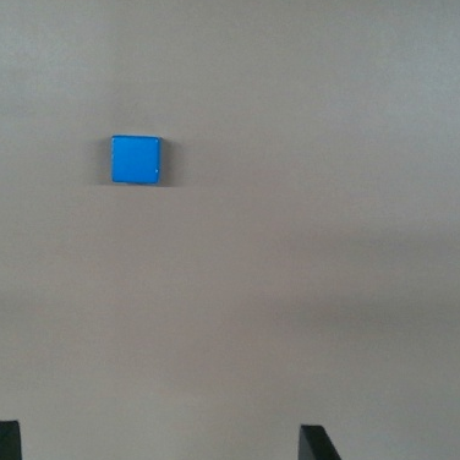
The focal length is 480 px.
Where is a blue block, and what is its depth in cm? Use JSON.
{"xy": [135, 153], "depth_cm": 51.3}
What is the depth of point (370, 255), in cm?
59.3
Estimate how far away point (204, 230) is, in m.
0.583
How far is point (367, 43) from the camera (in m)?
0.523
